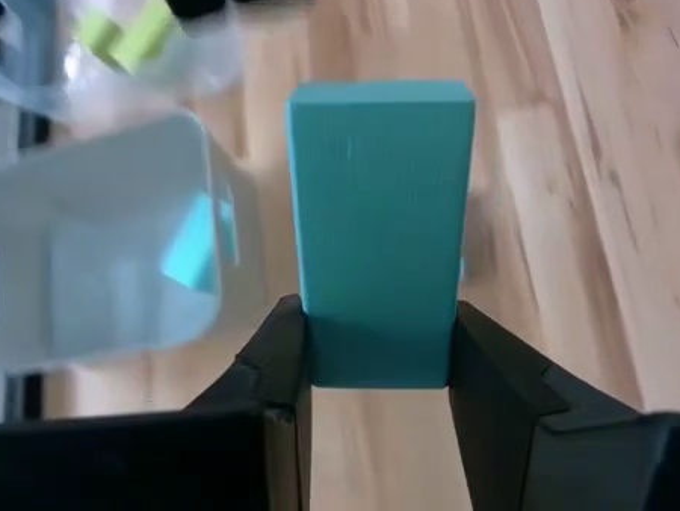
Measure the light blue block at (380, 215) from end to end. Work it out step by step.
Actual size ≈ 5.9 cm
Edges: (380, 83), (380, 386)
Apparent size = 386 - 83 = 303 px
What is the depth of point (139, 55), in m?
0.40
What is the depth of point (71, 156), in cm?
35.0
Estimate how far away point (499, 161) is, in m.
0.32
